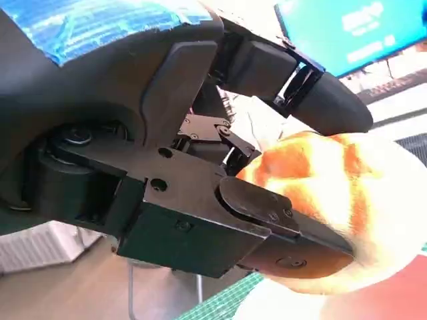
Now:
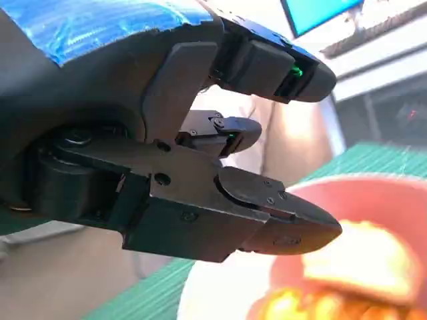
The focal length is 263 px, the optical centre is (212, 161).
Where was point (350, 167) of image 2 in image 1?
hidden
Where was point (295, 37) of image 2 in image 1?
hidden
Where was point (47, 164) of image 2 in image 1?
on the gripper
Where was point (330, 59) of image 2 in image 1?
hidden
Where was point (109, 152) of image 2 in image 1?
on the gripper
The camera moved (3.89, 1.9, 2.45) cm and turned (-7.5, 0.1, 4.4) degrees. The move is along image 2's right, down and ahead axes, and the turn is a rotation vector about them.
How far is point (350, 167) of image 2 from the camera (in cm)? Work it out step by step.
Match in image 1: hidden, so can't triangulate
Depth by eye: about 40.6 cm
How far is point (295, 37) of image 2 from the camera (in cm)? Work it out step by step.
Match in image 1: hidden, so can't triangulate
Depth by eye: about 81.6 cm
